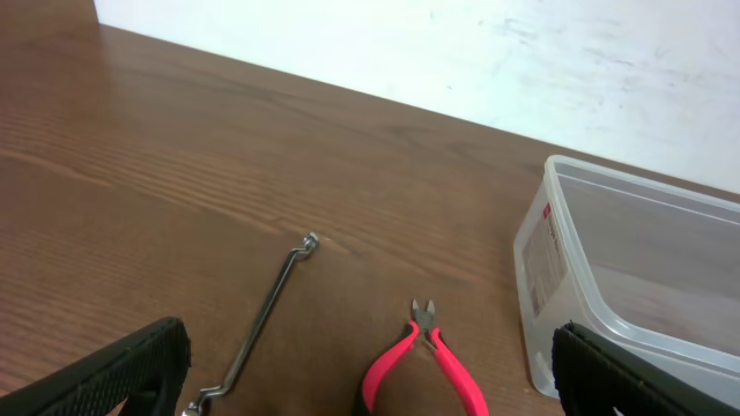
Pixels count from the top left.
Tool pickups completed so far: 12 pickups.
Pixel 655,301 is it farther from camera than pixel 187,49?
no

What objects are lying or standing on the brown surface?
Bent metal rod, cutters, white bin

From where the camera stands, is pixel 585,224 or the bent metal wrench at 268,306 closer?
the bent metal wrench at 268,306

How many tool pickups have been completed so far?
12 pickups

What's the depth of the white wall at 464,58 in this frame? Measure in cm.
~52.5 centimetres

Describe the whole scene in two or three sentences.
A brown surface with a wood-grain look holds a metal rod with bent ends and a pair of red-handled cutters. A white plastic bin stands on the right, and a white area lies beyond the far edge of the surface. Two dark gripper fingers show at the bottom corners.

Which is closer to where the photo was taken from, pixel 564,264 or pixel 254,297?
pixel 564,264

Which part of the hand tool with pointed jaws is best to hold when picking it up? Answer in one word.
Handles

